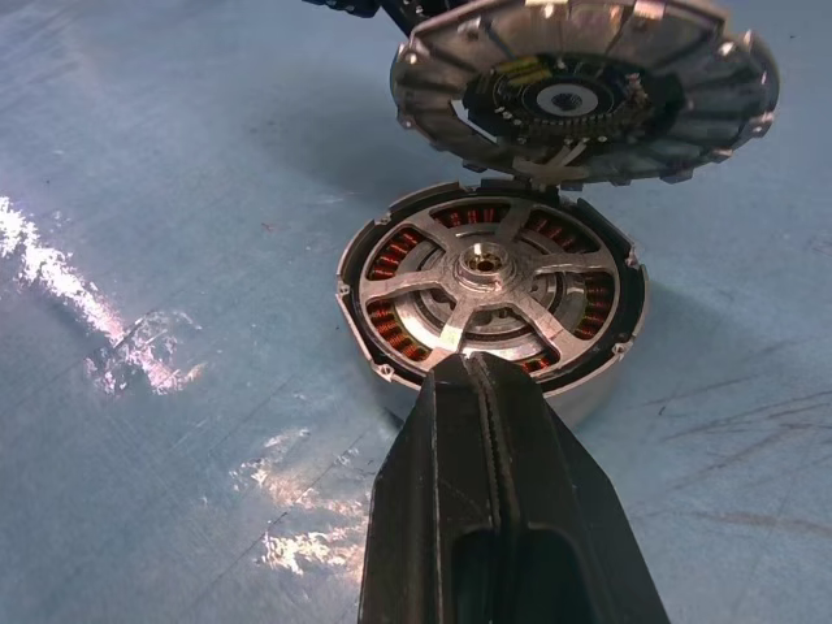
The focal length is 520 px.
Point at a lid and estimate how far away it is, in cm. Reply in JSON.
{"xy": [547, 91], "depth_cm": 12.3}
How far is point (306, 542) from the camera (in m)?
0.15
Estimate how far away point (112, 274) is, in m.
0.23
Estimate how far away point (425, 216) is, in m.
0.17
